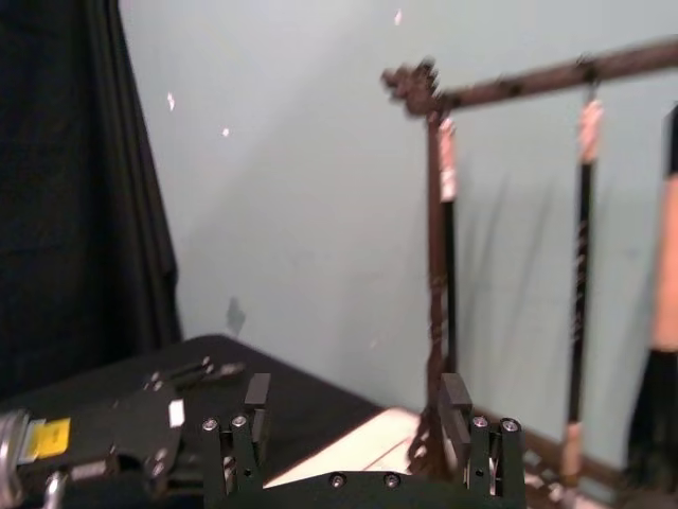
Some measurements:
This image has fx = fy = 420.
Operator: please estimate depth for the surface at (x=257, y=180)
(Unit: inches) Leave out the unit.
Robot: 25.3
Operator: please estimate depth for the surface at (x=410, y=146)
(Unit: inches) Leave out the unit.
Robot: 17.5
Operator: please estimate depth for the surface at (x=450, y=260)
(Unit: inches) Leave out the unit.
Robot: 11.5
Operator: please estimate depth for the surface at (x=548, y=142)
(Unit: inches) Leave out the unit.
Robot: 13.5
